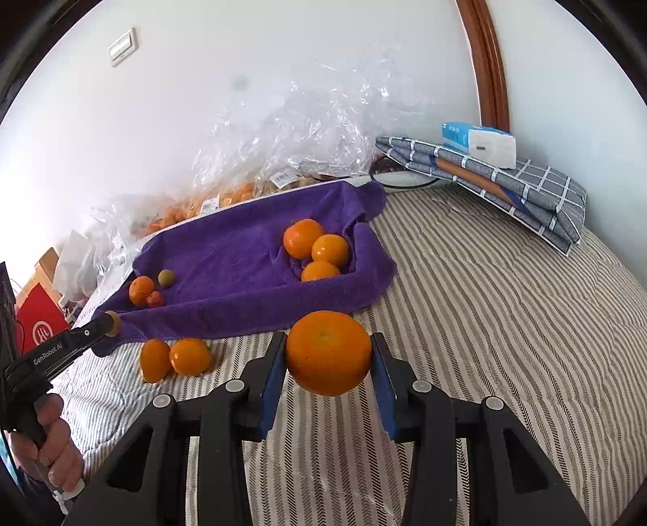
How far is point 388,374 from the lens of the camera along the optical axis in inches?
3.25

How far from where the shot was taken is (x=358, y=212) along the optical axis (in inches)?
9.67

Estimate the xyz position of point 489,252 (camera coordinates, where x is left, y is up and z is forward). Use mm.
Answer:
(-162, 23, 212)

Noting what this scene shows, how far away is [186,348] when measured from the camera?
6.66 inches

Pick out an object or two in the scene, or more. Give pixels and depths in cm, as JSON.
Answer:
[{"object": "tissue pack", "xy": [479, 144], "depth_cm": 28.1}, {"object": "folded checked cloth", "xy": [506, 182], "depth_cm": 21.1}, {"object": "striped bed", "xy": [506, 324], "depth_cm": 15.1}, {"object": "towel", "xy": [243, 259], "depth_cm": 28.4}]

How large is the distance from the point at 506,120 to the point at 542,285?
0.473 meters

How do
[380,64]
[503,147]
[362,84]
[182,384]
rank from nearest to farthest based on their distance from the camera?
1. [182,384]
2. [503,147]
3. [362,84]
4. [380,64]

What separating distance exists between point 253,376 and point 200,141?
0.535 metres

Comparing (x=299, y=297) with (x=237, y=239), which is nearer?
(x=299, y=297)

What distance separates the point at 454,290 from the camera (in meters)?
0.190

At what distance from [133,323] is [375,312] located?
0.248m

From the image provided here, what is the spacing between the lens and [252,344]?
193 millimetres

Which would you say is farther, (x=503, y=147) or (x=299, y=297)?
(x=503, y=147)

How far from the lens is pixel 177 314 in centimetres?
19.2

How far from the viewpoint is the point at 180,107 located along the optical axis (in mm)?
376

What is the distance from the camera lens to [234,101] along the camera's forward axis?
0.391m

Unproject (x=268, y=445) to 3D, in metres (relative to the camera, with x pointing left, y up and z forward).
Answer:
(0.037, -0.105, 0.125)

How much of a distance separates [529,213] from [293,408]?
0.968 feet
